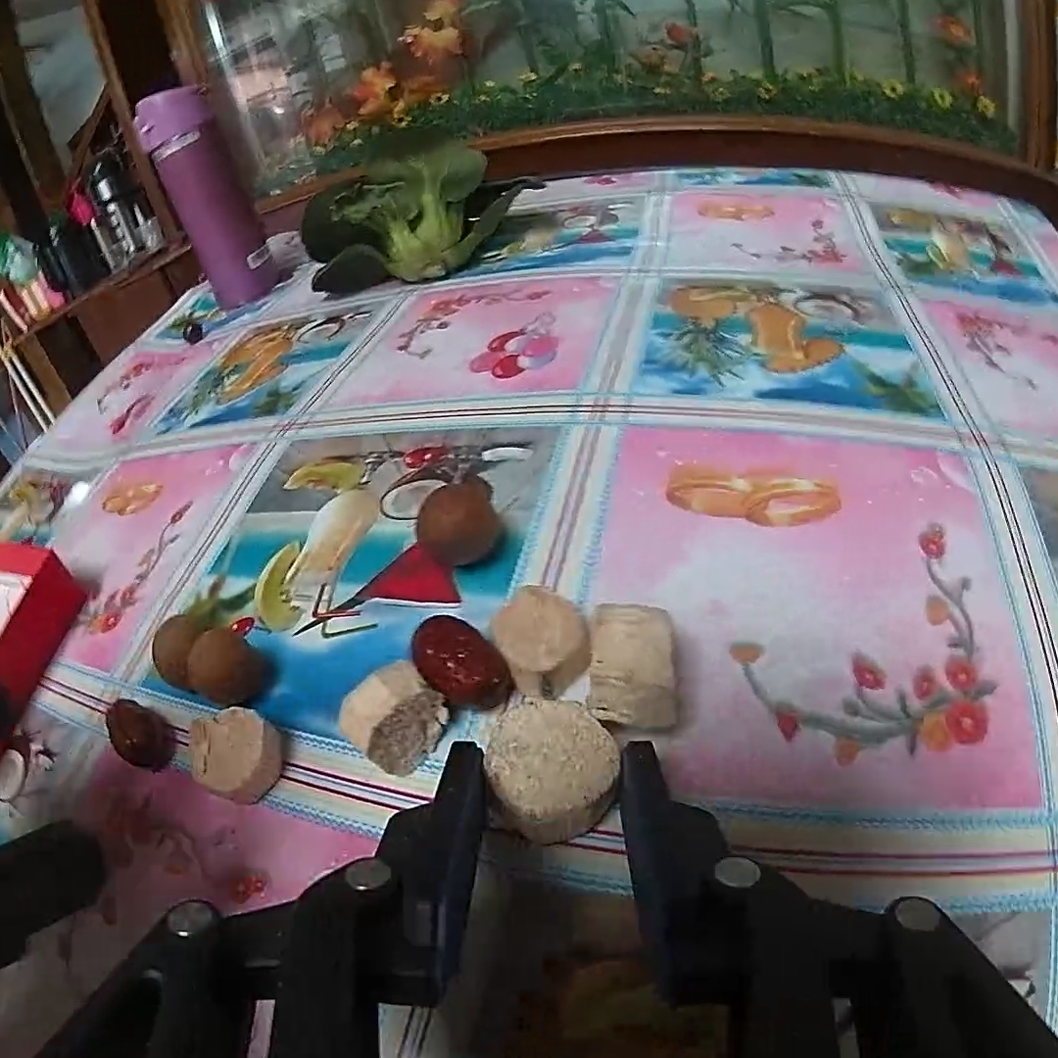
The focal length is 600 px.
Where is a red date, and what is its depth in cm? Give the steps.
Location: (461, 664)
Edges: (434, 690), (486, 640)
Span in the image = sqrt((486 - 434)^2 + (690 - 640)^2) = 72 px
True span: about 1.7 cm
Depth = focal length * true span / span in the image = 600 * 1.7 / 72 = 14.2 cm
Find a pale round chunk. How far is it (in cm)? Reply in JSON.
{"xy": [551, 789], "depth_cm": 11.2}
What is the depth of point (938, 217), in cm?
30.4
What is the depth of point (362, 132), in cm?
96.6
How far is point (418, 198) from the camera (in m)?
0.30
